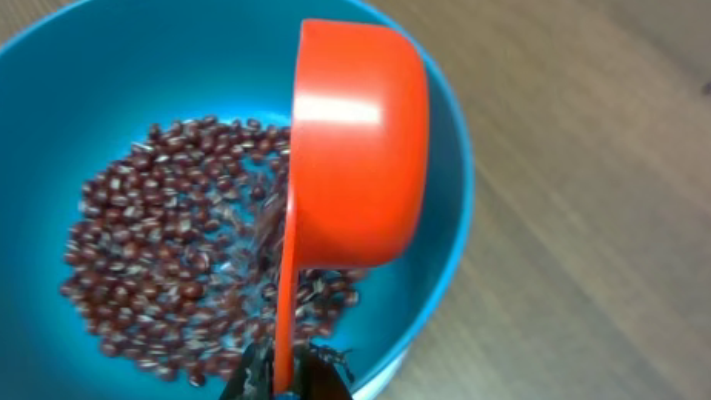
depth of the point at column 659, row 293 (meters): 0.247
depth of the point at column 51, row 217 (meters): 0.181
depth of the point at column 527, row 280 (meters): 0.245
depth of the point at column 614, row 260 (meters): 0.253
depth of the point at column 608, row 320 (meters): 0.238
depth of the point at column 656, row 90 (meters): 0.312
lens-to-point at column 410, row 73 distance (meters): 0.111
